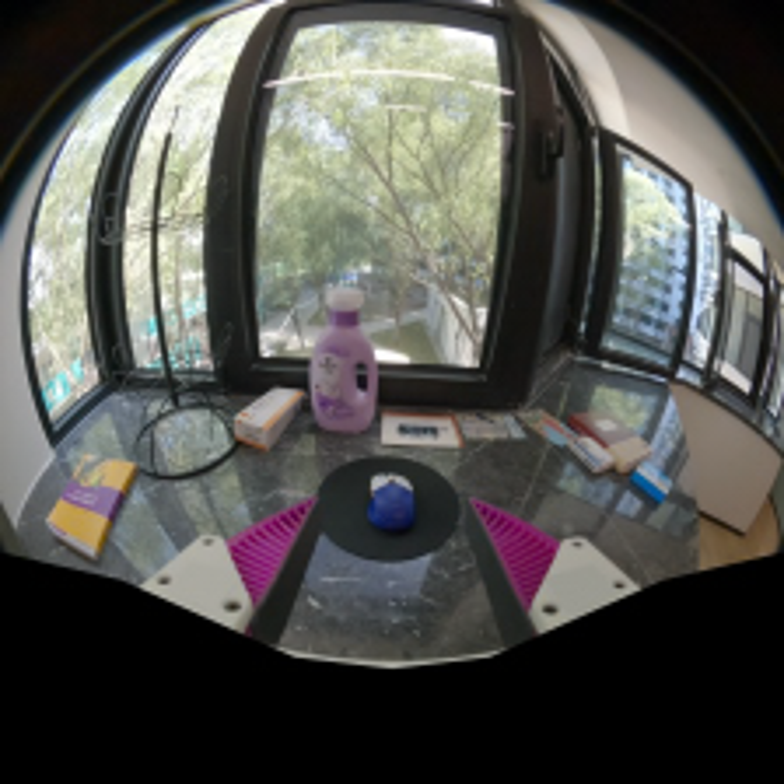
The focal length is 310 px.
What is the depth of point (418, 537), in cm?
38.5
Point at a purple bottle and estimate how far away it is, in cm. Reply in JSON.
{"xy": [337, 404], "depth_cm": 56.5}
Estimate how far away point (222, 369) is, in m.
0.644
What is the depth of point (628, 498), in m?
0.431
